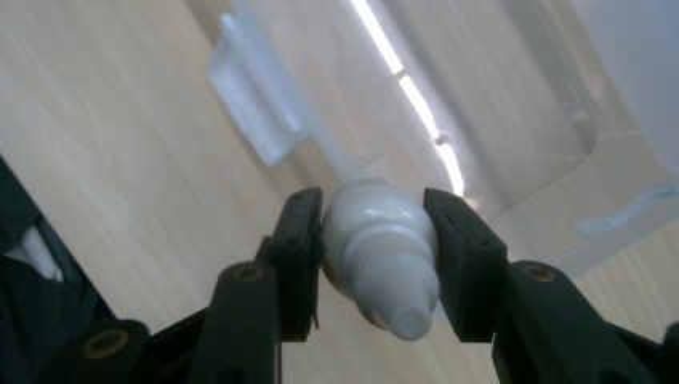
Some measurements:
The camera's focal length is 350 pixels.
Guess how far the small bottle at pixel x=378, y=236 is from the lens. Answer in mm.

77

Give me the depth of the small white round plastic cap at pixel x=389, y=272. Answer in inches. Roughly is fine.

3

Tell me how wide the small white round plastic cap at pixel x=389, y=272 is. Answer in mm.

18

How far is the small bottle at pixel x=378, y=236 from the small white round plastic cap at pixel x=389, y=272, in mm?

10

